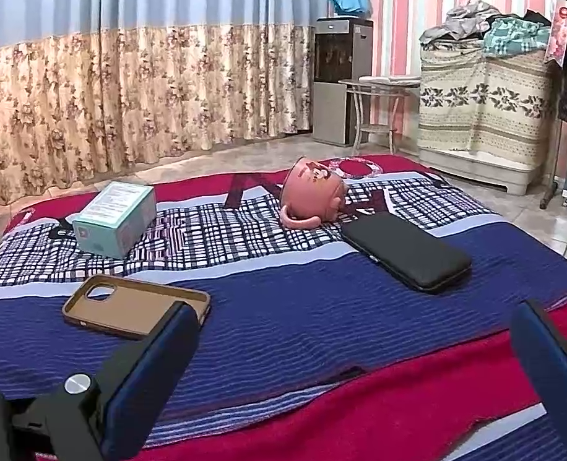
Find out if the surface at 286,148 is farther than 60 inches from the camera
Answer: Yes.
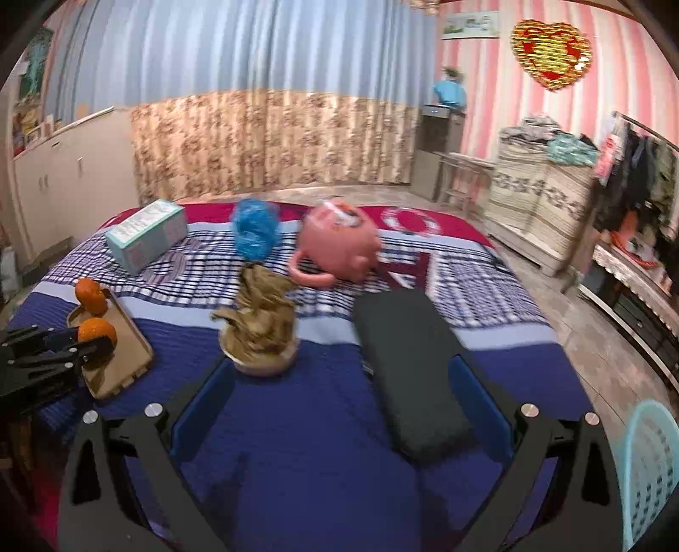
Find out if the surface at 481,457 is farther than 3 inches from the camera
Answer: Yes.
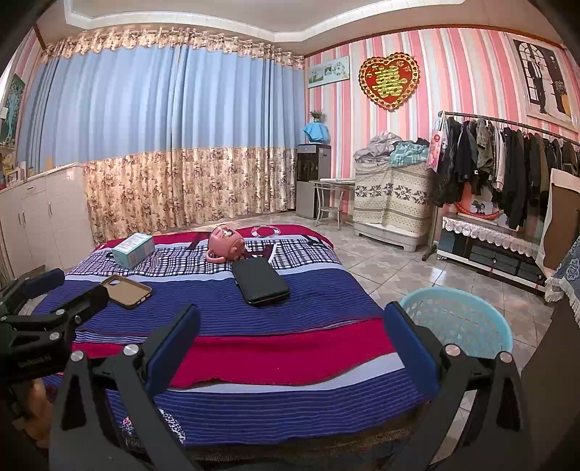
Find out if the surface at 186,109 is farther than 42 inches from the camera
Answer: Yes.
